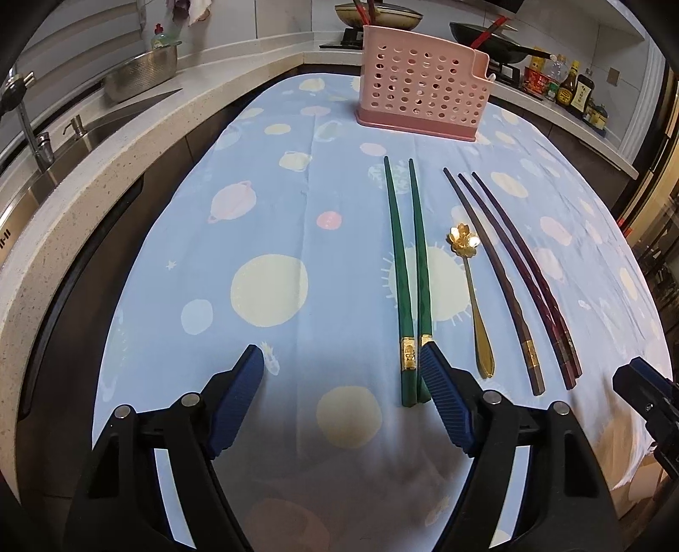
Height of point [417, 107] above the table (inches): 1.4
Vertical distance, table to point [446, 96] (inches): 2.3
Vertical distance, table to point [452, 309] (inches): 0.0
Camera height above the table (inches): 5.6
